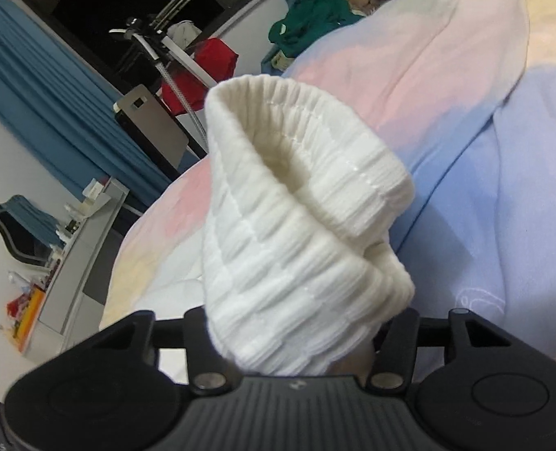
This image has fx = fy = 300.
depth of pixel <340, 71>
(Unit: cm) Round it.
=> 39 cm
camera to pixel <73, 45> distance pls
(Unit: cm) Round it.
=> 148 cm
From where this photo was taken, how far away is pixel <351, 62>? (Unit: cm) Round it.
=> 38 cm
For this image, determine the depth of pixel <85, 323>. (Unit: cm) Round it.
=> 123 cm
